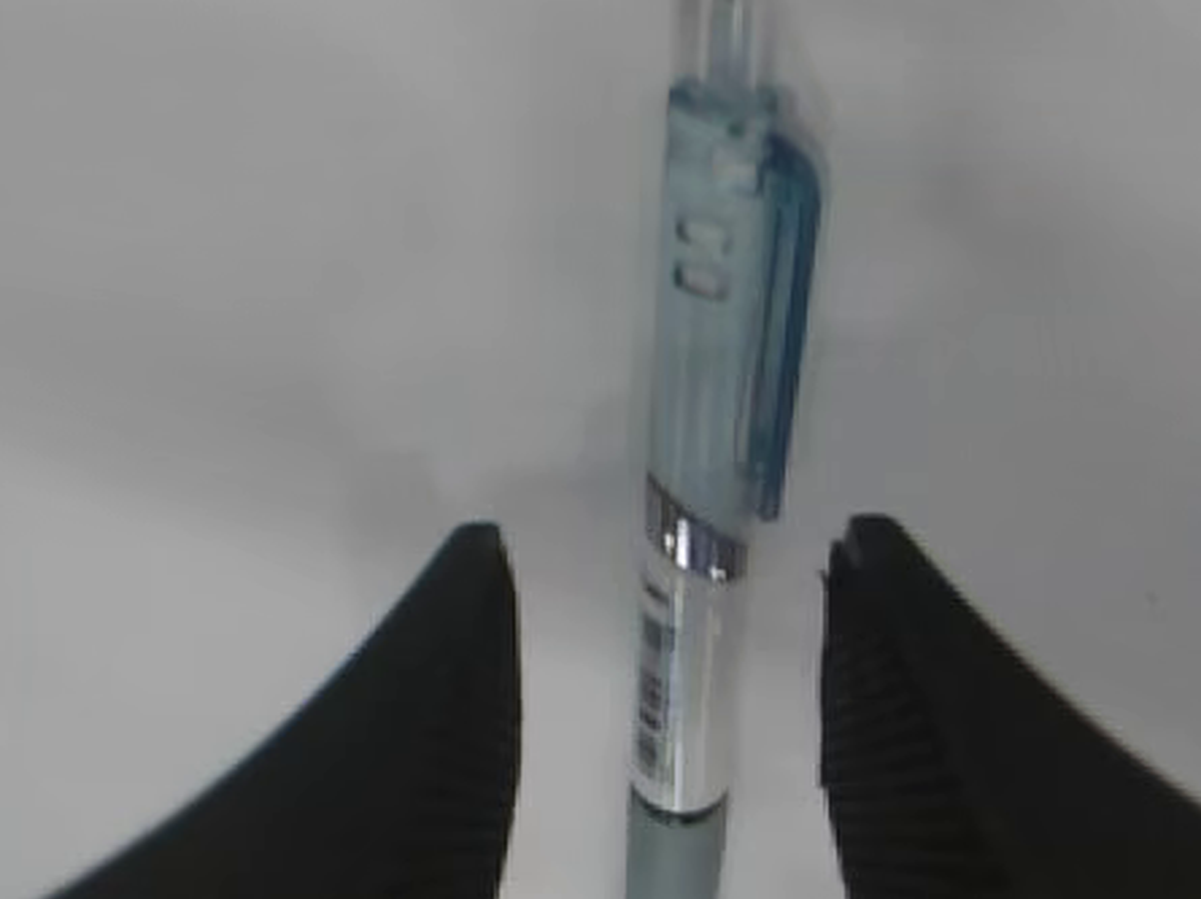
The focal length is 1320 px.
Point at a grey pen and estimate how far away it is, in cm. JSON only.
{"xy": [738, 230], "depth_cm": 12.9}
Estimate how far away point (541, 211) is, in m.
0.14
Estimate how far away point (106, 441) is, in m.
0.15
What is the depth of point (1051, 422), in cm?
14.7
